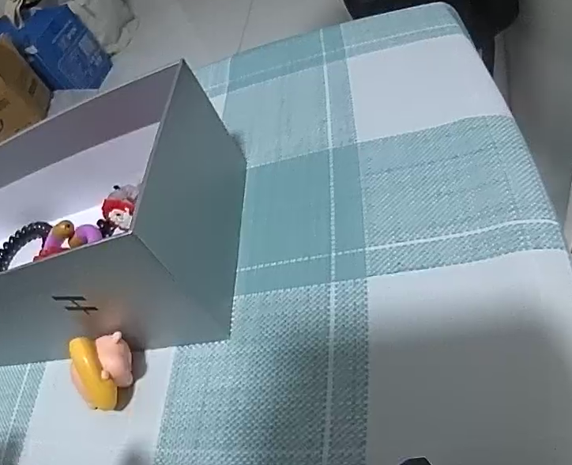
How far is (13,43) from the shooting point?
1.109 meters

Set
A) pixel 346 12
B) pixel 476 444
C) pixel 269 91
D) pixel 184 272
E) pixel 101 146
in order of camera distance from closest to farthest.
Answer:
1. pixel 476 444
2. pixel 184 272
3. pixel 101 146
4. pixel 269 91
5. pixel 346 12

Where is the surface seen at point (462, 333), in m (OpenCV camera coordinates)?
(0.057, 0.029, 0.145)

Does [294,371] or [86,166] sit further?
[86,166]

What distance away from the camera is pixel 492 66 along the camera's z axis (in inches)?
20.61

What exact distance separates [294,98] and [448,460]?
19.2cm

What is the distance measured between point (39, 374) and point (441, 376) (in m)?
0.171

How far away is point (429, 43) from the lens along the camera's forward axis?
24.5 centimetres

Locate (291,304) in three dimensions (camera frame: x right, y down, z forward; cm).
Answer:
(0.2, 2.6, 17.3)

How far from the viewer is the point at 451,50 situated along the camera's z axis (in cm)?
23.6

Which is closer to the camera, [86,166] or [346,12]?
[86,166]

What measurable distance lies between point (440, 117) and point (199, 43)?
1.251 m

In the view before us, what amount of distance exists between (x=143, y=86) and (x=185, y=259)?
8.9 centimetres

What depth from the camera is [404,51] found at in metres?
0.249

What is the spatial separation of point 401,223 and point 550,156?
1.034 ft

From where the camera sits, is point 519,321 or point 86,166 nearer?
point 519,321

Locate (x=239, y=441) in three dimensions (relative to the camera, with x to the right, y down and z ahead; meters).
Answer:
(-0.014, 0.067, 0.146)

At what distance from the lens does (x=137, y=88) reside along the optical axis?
199 millimetres

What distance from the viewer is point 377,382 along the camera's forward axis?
14.5 cm

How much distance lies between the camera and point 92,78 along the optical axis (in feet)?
4.366

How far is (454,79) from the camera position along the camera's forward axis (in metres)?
0.220

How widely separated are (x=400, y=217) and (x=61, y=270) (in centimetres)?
12.2

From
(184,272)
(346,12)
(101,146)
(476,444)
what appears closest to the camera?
(476,444)
